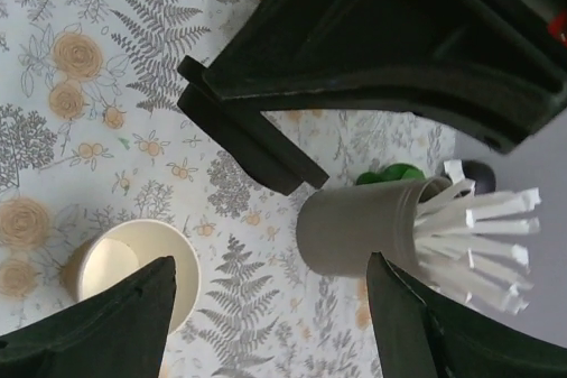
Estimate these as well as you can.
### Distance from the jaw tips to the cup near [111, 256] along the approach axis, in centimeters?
12.9 centimeters

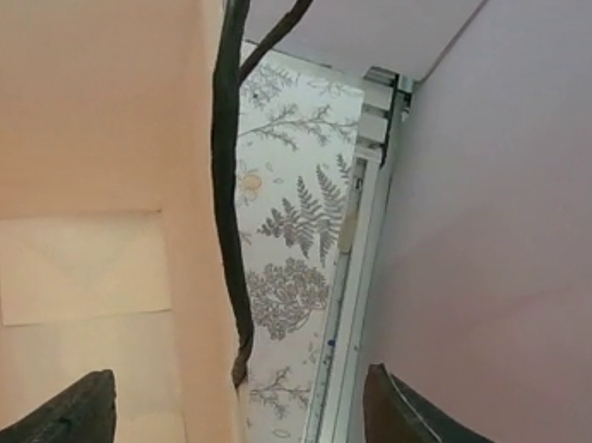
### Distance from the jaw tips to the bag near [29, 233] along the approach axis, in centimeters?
23.3 centimeters

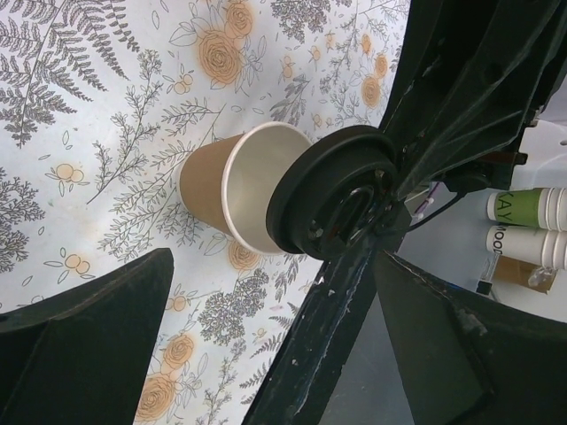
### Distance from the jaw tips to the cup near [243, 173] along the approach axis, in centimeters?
13.6 centimeters

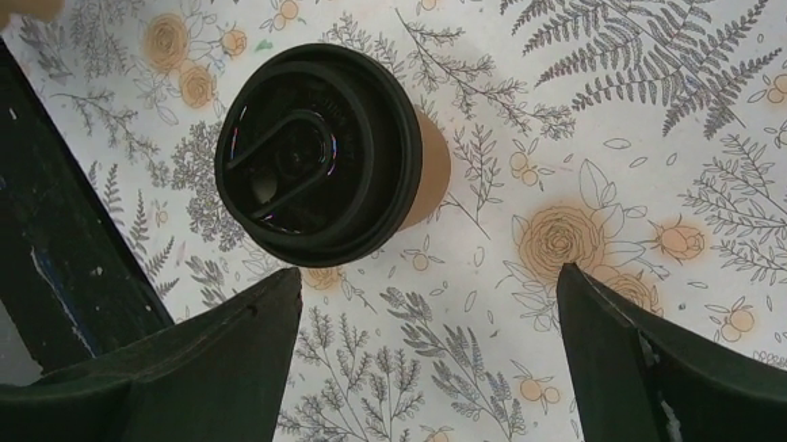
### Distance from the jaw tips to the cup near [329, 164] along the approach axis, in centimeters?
5.8 centimeters

